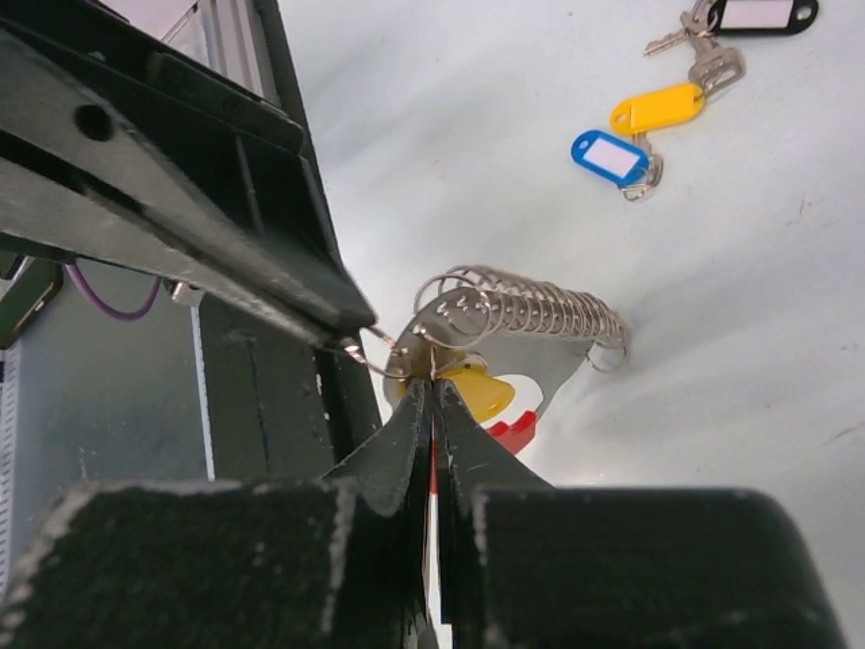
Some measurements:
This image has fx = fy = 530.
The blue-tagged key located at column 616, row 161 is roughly twenty-one millimetres across.
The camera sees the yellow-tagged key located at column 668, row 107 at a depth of two hundred seventy-eight millimetres.
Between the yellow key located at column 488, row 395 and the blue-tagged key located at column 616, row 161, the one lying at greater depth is the blue-tagged key.
